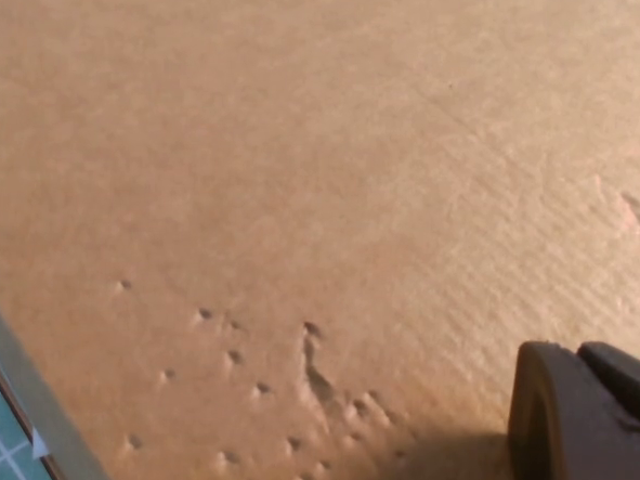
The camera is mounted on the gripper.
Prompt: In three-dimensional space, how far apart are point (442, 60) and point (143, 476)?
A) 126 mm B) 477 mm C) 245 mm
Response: A)

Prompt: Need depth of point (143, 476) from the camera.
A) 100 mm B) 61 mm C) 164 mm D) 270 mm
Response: A)

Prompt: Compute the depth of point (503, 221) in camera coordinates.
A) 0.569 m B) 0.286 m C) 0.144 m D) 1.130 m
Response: C)

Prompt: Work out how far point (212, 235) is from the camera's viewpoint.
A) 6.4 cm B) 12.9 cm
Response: B)

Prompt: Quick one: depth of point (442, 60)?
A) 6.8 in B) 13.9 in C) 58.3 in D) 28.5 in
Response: A)

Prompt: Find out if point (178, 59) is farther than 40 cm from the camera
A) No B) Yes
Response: A)

